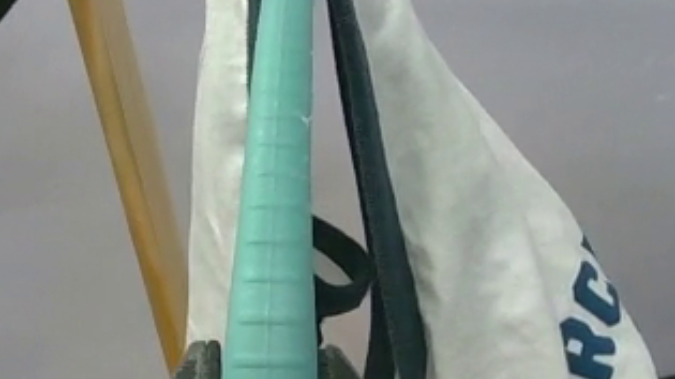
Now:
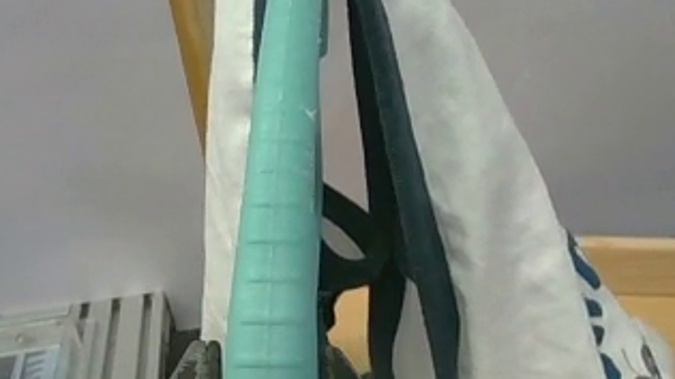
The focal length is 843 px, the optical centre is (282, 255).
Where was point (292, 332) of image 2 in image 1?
moved
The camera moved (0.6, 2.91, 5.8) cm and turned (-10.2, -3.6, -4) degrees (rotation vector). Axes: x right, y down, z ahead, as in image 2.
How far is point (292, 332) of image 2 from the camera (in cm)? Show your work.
In image 1: it moved, so can't triangulate
Depth ≈ 12.1 cm
